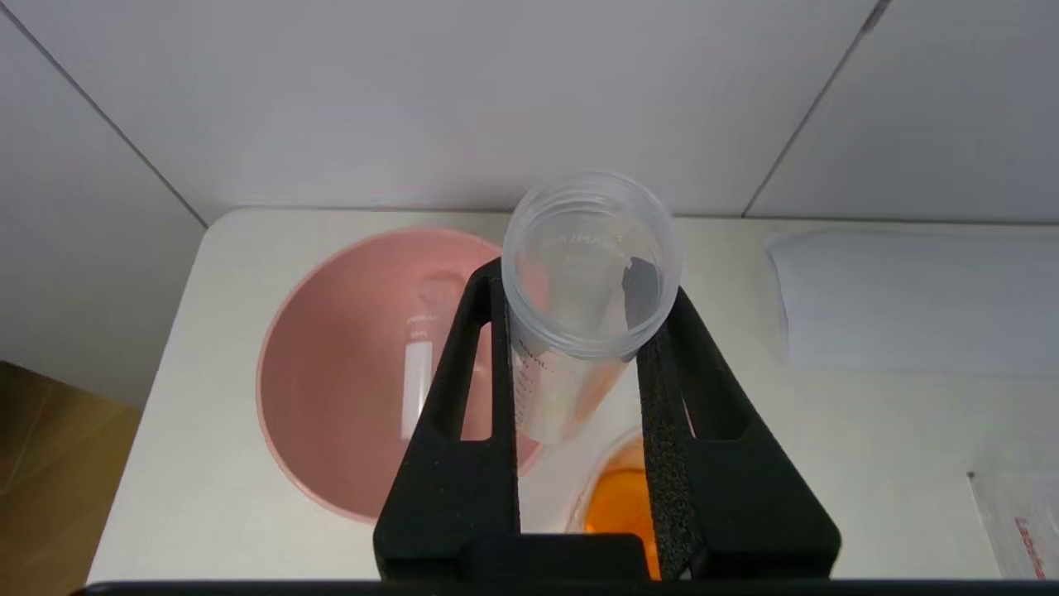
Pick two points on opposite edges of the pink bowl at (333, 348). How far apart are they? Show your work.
Real size ≈ 13.9 cm
Edges: (295, 483), (413, 229)
Size in pixels = sqrt((413 - 295)^2 + (483 - 229)^2) = 280 px
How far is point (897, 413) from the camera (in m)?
0.327
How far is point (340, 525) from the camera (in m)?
0.298
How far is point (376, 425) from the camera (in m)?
0.311
